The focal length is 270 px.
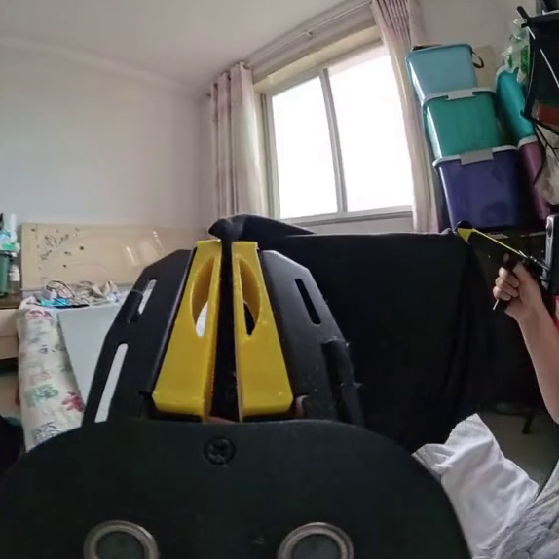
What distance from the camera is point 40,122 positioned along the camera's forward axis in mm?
2339

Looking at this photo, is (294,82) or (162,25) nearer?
(162,25)

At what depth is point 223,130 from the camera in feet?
13.421

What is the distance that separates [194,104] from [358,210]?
143.69 inches

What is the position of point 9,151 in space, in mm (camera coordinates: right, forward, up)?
(-3440, 2093, 1550)

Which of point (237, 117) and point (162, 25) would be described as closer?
point (162, 25)

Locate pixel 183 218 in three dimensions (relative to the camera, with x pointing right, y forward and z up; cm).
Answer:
(-159.4, 430.4, 100.5)

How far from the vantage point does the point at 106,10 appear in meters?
1.908

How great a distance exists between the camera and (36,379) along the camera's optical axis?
0.870m

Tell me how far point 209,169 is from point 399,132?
3.093m

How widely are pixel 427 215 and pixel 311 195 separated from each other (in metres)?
1.774

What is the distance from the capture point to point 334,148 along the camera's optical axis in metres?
3.468

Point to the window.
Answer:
(340,144)

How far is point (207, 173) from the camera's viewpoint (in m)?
4.421

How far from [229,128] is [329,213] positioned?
87.30 inches

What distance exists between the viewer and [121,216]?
11.416 ft

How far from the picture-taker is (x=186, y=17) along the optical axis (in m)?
2.494
